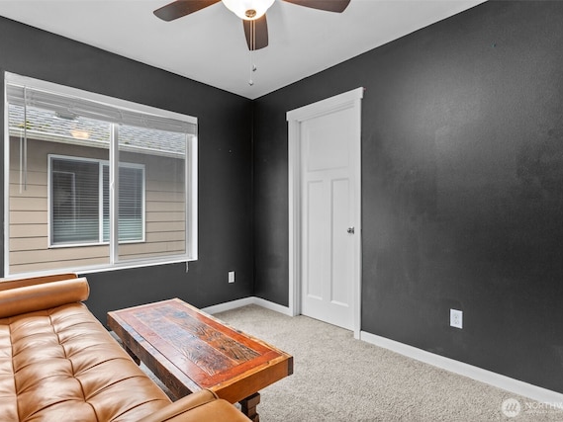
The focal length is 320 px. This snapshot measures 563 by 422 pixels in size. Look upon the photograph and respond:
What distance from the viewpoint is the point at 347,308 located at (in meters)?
3.13

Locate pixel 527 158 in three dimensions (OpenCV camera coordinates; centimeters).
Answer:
(154, -33, 205)

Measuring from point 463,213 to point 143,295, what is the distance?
112 inches

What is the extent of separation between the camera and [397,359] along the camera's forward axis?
253 centimetres

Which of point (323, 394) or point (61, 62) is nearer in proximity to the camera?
point (323, 394)

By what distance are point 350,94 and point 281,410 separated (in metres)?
2.58

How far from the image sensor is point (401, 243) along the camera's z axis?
8.68 feet

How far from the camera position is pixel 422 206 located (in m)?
2.52

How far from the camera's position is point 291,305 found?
3.55 m

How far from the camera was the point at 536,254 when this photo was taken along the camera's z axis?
2.02 metres

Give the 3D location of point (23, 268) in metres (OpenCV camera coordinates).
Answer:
(-2.09, 0.46, 2.58)

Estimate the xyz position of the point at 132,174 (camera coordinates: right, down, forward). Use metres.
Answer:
(-1.46, -0.36, 3.12)

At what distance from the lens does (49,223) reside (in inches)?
107

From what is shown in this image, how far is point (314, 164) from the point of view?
3452mm

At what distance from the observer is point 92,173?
294 centimetres

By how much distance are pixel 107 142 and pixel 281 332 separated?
243cm

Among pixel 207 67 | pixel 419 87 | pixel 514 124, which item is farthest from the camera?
pixel 207 67

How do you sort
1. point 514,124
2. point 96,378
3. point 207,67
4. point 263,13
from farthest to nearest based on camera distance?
point 207,67 → point 514,124 → point 263,13 → point 96,378

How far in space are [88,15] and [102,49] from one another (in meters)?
0.51

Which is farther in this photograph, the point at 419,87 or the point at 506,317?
the point at 419,87

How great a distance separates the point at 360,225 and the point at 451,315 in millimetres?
983

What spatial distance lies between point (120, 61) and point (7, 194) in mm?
1483

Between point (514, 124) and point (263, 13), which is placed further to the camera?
point (514, 124)
